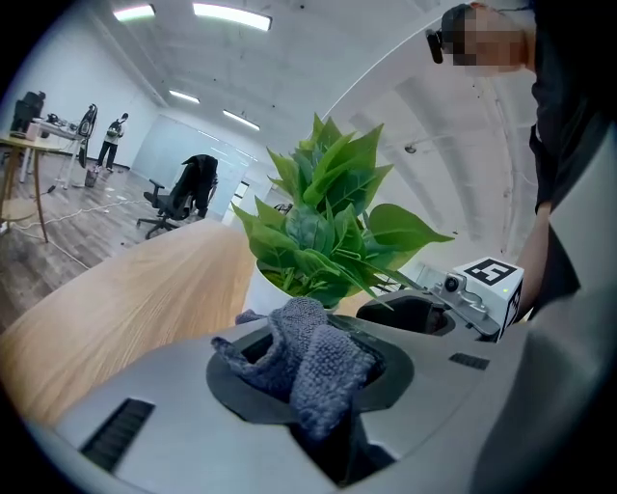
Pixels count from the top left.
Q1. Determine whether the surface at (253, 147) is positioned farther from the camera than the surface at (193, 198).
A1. Yep.

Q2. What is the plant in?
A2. The plant is in a white pot.

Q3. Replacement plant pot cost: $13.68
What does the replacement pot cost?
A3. It costs $13.68.

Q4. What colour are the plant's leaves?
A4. The plant's leaves are green.

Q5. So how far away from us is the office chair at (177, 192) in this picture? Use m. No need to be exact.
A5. 1.3

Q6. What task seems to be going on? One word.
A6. Cleaning

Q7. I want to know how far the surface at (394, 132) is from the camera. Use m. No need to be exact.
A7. 2.5

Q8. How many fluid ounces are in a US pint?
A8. There are 16 US fluid ounces in a US pint.

